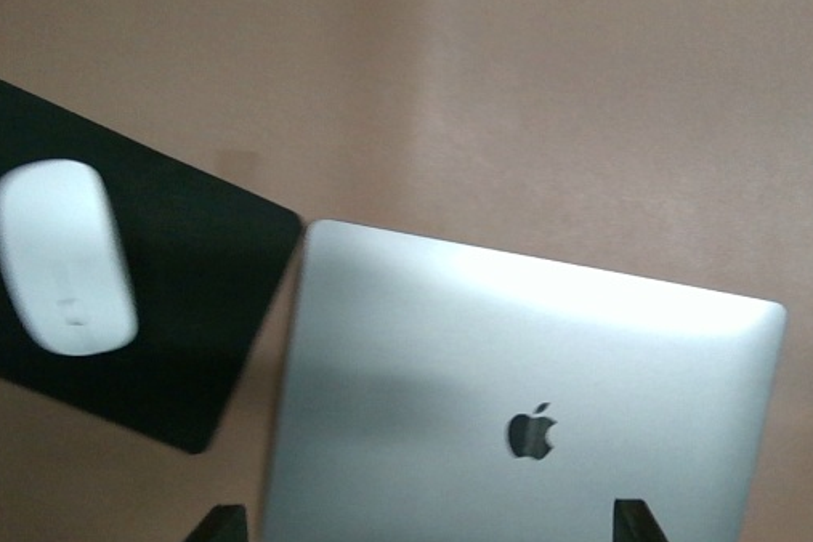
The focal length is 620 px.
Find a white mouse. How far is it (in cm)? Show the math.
Position in the image: (61, 278)
Opposite edges: (37, 162), (85, 355)
Span in pixels = sqrt((85 - 37)^2 + (355 - 162)^2) = 199 px
True span: about 11.2 cm
Distance = focal length * true span / span in pixels = 620 * 11.2 / 199 = 34.9 cm
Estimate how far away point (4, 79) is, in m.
0.352
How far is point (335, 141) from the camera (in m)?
0.371
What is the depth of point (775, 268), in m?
0.400
